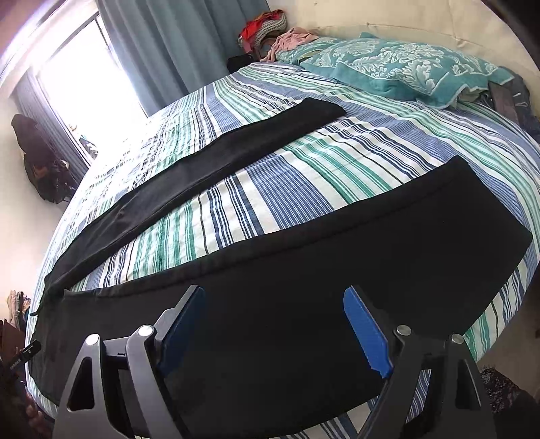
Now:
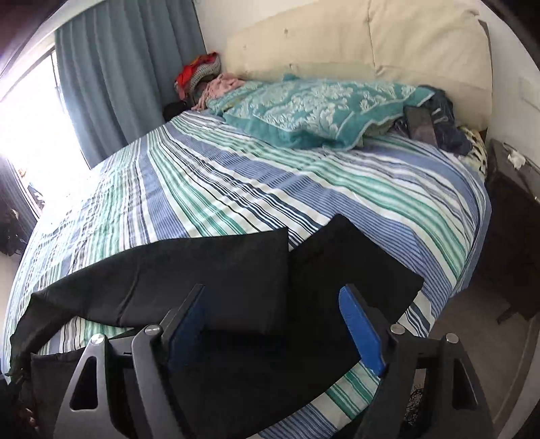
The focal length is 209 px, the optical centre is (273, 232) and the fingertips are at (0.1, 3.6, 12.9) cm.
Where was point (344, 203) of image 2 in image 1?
[451, 152]
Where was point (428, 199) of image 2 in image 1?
[521, 170]
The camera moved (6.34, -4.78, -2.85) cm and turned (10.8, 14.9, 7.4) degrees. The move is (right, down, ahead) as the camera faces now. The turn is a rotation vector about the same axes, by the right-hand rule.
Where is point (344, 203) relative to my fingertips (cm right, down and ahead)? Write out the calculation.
Match in image 1: (451, 152)
Lens distortion: too large to triangulate
Depth: about 27.8 cm
Right of the camera: about 9.9 cm
Down from the camera: about -4.0 cm
From the fingertips = (right, down, depth) - fingertips = (9.9, -4.0, 27.8) - (0.1, 3.6, 12.9) = (9.8, -7.6, 14.9) cm
Between the fingers? no
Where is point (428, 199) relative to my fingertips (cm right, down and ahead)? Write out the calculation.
Match in image 1: (521, 170)
Lens distortion: too large to triangulate
Depth: about 23.3 cm
Right of the camera: about 22.1 cm
Down from the camera: about -4.6 cm
From the fingertips = (right, down, depth) - fingertips = (22.1, -4.6, 23.3) - (0.1, 3.6, 12.9) = (22.0, -8.2, 10.4) cm
Between the fingers? no
